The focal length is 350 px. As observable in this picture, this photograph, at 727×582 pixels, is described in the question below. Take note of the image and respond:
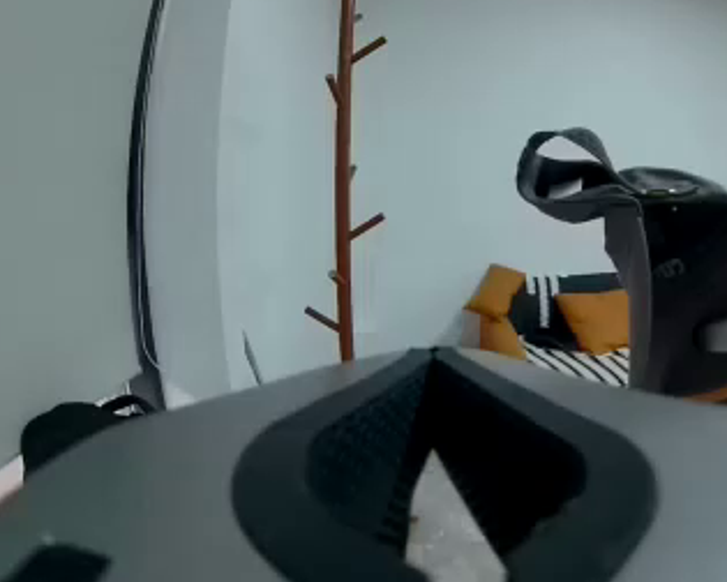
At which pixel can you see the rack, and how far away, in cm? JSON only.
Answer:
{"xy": [347, 172], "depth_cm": 67.8}

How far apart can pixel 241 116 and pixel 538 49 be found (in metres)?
1.495

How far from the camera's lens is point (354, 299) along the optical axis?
6.062ft

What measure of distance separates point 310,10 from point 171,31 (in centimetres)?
67.5

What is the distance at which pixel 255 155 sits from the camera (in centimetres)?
92.0

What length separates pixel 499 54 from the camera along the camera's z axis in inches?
53.14

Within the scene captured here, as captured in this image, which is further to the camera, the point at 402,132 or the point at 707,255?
the point at 402,132

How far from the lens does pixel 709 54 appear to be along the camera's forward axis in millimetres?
1078

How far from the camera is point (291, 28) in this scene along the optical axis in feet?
3.199

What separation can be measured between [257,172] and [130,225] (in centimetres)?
36.2

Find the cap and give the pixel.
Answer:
(677, 275)

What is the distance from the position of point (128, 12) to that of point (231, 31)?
263 millimetres

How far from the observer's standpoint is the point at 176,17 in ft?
2.205

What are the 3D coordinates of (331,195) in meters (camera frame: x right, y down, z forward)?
(-0.168, -0.463, 1.682)

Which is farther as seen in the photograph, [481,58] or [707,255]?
[481,58]

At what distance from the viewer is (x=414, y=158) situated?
158.9 centimetres

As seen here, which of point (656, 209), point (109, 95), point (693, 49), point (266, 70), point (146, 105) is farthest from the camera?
point (693, 49)

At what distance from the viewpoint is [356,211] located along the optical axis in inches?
67.27

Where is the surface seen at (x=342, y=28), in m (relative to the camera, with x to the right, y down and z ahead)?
(-0.063, -0.526, 0.582)
